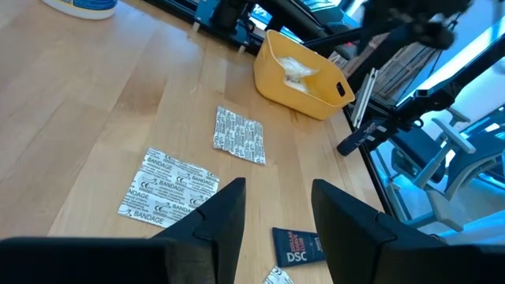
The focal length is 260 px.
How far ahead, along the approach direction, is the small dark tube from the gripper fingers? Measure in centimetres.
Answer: That'd be 14.9 cm.
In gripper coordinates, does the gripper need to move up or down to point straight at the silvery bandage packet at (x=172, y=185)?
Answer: In the gripper's own frame, pointing straight at the silvery bandage packet at (x=172, y=185) requires the gripper to move down.
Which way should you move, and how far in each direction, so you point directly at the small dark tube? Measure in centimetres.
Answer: Correction is 4.0 cm to the right and 16.0 cm down.
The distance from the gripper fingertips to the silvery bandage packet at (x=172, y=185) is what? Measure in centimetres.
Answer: Close to 20.1 cm.
